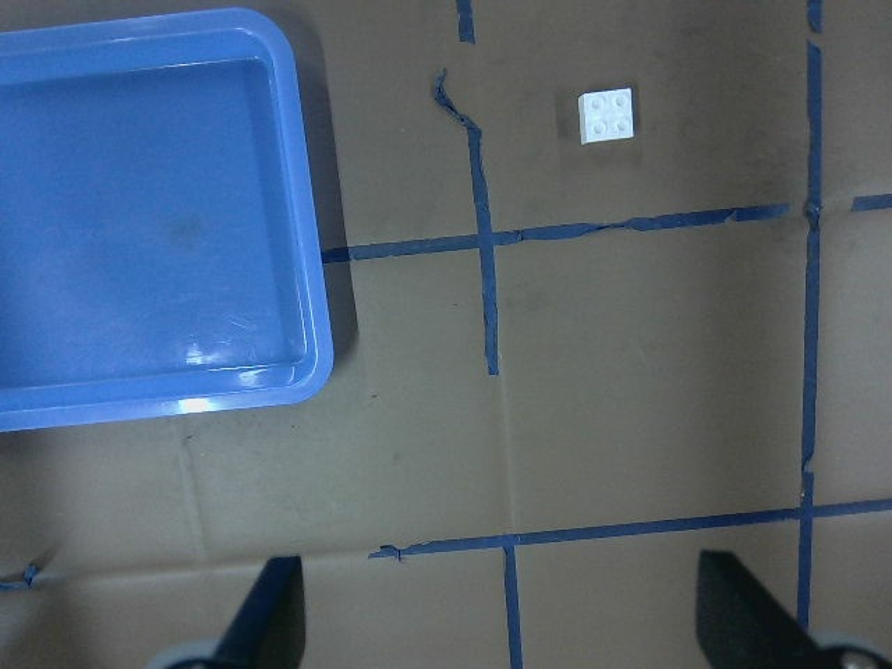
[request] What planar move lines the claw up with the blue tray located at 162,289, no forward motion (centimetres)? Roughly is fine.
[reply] About 22 cm left and 6 cm up.
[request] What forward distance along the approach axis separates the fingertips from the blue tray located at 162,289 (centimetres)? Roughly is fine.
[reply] Around 32 cm forward.
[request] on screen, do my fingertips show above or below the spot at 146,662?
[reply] In the 2D image, the fingertips are above the spot at 146,662.
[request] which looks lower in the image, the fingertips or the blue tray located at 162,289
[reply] In the image, the fingertips appear lower than the blue tray located at 162,289.
